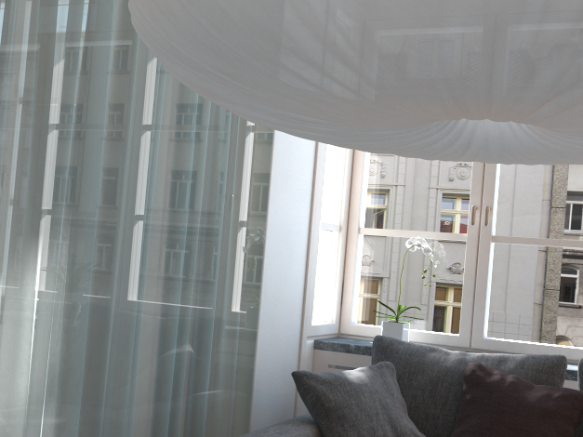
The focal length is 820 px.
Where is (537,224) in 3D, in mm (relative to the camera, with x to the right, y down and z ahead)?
(17615, 436, 58367)

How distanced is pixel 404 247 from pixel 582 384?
199 feet

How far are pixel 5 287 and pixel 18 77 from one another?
1.74 ft

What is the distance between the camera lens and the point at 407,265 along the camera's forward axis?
63014mm

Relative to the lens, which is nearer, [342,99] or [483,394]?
[342,99]

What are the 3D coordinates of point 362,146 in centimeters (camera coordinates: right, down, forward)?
(17, -17, 193)

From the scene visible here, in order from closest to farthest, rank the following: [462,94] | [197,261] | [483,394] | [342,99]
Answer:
[462,94] → [342,99] → [197,261] → [483,394]

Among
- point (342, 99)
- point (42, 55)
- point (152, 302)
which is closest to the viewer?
point (342, 99)

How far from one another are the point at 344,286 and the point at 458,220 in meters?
58.5

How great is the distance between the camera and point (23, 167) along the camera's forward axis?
2.13m

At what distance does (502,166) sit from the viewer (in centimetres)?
6014

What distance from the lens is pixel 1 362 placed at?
2.08m

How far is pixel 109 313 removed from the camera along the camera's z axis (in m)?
2.48

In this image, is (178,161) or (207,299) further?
(207,299)

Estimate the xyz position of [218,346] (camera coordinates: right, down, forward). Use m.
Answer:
(-0.27, 0.49, 3.11)

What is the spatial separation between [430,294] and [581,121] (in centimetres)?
6150

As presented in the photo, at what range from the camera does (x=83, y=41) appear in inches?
91.4

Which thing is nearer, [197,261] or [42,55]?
[42,55]

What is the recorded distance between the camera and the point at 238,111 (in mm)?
1795

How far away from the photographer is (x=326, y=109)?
1.54 meters

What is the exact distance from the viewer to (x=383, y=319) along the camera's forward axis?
6325 cm

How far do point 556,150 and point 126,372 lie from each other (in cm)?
149

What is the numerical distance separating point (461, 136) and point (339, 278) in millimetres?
2456
